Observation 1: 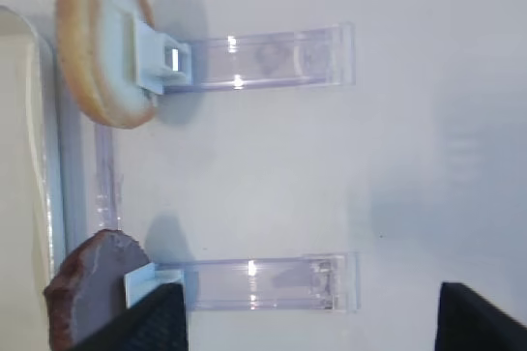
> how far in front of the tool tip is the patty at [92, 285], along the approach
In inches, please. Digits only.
4.7
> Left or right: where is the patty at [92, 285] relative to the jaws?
left
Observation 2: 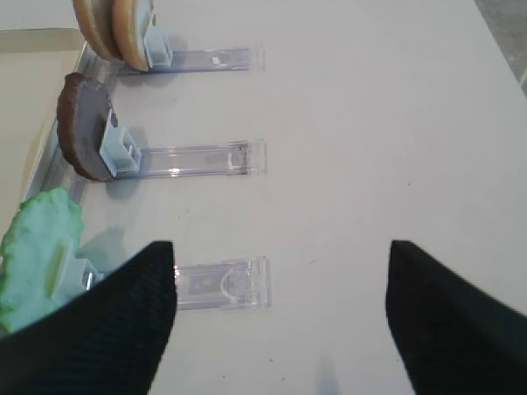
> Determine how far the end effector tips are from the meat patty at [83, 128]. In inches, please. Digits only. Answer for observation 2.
10.9
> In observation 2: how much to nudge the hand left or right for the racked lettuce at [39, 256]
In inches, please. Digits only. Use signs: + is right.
-6.0
